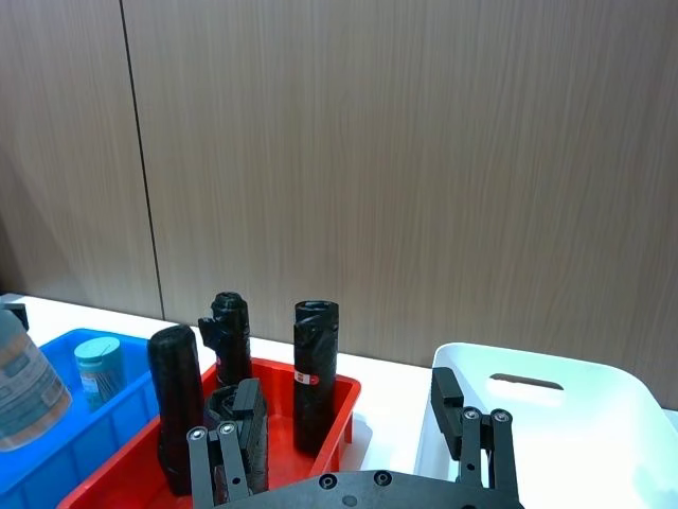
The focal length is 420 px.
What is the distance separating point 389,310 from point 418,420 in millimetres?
160

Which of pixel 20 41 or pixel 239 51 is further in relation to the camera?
pixel 20 41

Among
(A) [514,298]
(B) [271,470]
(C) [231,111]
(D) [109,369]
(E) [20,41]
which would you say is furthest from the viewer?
(E) [20,41]

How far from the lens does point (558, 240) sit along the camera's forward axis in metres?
0.512

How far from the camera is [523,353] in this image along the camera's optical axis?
43.6 cm

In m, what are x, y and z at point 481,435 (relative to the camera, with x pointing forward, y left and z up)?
(0.136, -0.047, -0.059)

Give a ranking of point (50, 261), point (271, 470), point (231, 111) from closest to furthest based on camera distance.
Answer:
point (271, 470) → point (231, 111) → point (50, 261)

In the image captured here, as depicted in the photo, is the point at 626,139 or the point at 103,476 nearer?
the point at 103,476

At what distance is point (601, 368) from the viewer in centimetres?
41.9

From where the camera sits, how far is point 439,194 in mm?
539

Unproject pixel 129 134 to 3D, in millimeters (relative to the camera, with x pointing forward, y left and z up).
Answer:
(648, 324, 189)

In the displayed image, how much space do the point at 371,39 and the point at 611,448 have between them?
20.54 inches

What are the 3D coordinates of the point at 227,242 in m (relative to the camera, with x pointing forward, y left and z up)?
(0.658, 0.173, 0.020)

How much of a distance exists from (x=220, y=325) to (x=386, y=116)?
0.324 meters

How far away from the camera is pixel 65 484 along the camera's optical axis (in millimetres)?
373

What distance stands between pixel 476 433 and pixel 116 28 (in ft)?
2.320

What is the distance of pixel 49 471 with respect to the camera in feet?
1.164

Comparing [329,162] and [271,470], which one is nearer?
[271,470]

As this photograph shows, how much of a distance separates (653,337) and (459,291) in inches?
9.36

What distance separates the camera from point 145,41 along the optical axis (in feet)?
1.952

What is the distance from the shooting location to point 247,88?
574 mm

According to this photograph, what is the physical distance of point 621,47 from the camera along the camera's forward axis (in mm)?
437

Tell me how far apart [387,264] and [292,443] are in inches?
10.38
